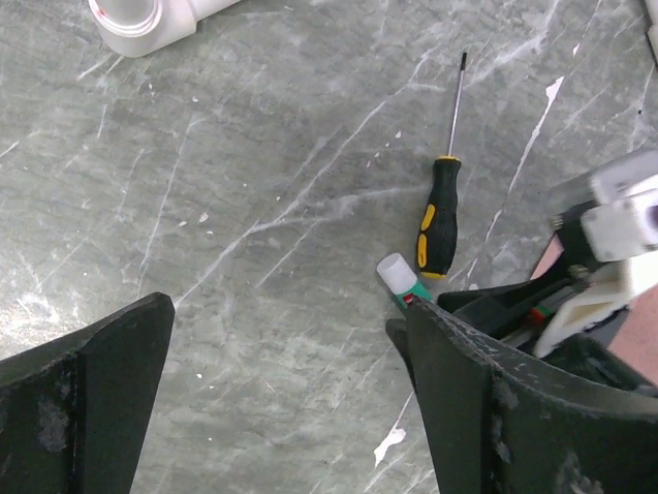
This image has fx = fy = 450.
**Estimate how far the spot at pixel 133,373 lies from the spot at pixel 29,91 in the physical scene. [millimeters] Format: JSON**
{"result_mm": 211}

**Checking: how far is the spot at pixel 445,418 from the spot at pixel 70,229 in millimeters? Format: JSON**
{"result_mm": 238}

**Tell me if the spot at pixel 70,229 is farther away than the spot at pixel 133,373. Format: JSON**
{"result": true}

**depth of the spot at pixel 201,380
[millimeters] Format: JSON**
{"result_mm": 287}

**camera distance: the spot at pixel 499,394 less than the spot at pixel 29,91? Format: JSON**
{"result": true}

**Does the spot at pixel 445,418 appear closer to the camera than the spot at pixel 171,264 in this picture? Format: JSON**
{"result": true}

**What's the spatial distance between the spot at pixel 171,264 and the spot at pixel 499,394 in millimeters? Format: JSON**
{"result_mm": 234}

